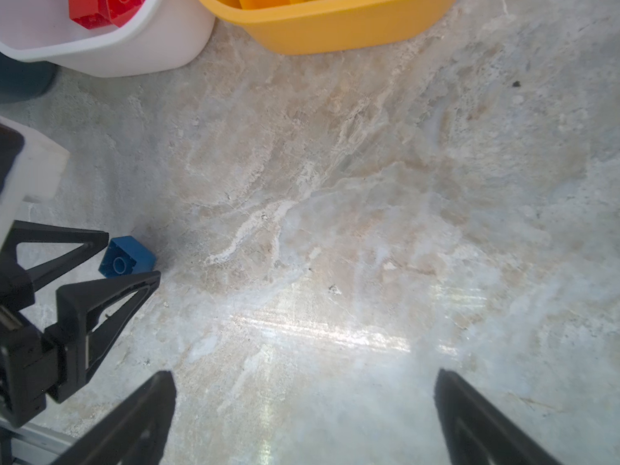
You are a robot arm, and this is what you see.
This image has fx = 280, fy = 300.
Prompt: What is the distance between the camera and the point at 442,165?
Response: 18.1 cm.

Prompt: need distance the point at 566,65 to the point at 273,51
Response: 17.6 cm.

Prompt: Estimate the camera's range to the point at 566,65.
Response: 15.9 cm.

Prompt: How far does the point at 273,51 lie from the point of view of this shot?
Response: 18.8 cm.

